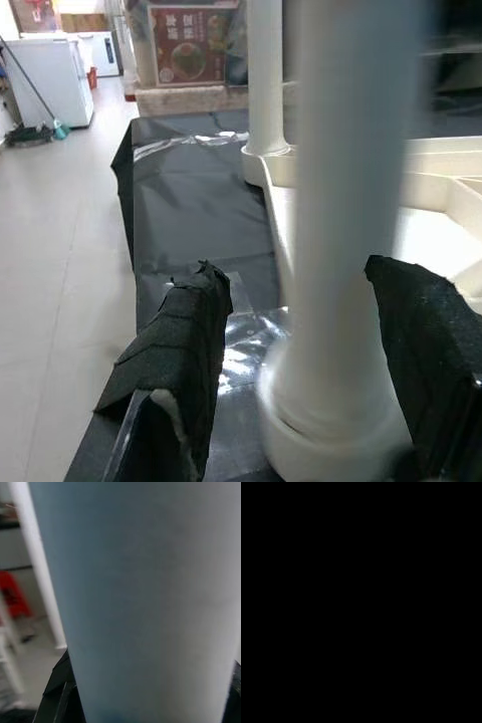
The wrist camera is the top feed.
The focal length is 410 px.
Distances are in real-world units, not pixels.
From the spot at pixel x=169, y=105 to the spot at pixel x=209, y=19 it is 24.2 centimeters.
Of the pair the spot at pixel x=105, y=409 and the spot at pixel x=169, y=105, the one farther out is the spot at pixel x=169, y=105.
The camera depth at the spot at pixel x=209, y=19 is 106.8 centimeters.
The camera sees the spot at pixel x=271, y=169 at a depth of 41.4 centimeters.
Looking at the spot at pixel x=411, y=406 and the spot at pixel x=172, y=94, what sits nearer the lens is the spot at pixel x=411, y=406.
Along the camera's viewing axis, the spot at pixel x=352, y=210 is 11.2 centimeters out.
